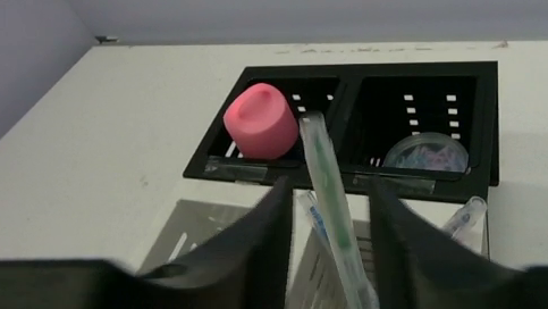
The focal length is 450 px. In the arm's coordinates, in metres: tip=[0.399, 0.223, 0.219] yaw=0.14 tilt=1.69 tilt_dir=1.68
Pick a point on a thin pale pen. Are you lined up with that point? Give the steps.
Thin pale pen: at (328, 169)
Where the gripper would land if lowered vertically: (330, 178)
Error right in the image ≈ 0.002 m
Error up in the image ≈ -0.003 m
Image right, in the arm's axes = (cos(yaw), sin(yaw)) = (cos(0.14), sin(0.14)) = (0.990, 0.140)
Image up, in the arm's axes = (-sin(yaw), cos(yaw)) = (-0.140, 0.990)
Move = error right × image right + error up × image up = 0.002 × (0.990, 0.140) + (-0.003) × (-0.140, 0.990) = (0.002, -0.003) m
Target = tip + move = (0.399, 0.223) + (0.002, -0.003) = (0.401, 0.220) m
Length of the move = √(0.002² + (-0.003)²) = 0.004 m
Lined up (within 0.02 m)? 0.004 < 0.02, so yes
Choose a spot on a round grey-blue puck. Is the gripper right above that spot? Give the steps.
Round grey-blue puck: at (427, 153)
Where the gripper would land if lowered vertically: (330, 178)
Error right in the image ≈ 0.032 m
Error up in the image ≈ 0.121 m
Image right, in the arm's axes = (cos(yaw), sin(yaw)) = (cos(0.14), sin(0.14)) = (0.990, 0.140)
Image up, in the arm's axes = (-sin(yaw), cos(yaw)) = (-0.140, 0.990)
Move = error right × image right + error up × image up = 0.032 × (0.990, 0.140) + 0.121 × (-0.140, 0.990) = (0.015, 0.124) m
Target = tip + move = (0.399, 0.223) + (0.015, 0.124) = (0.414, 0.347) m
Length of the move = √(0.015² + 0.124²) = 0.125 m
Lined up (within 0.02 m)? 0.125 ≥ 0.02, so no
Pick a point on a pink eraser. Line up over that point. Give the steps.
Pink eraser: at (260, 119)
Where the gripper would land if lowered vertically: (330, 178)
Error right in the image ≈ -0.062 m
Error up in the image ≈ 0.104 m
Image right, in the arm's axes = (cos(yaw), sin(yaw)) = (cos(0.14), sin(0.14)) = (0.990, 0.140)
Image up, in the arm's axes = (-sin(yaw), cos(yaw)) = (-0.140, 0.990)
Move = error right × image right + error up × image up = -0.062 × (0.990, 0.140) + 0.104 × (-0.140, 0.990) = (-0.076, 0.094) m
Target = tip + move = (0.399, 0.223) + (-0.076, 0.094) = (0.323, 0.317) m
Length of the move = √((-0.076)² + 0.094²) = 0.121 m
Already lined up (within 0.02 m)? 0.121 ≥ 0.02, so no
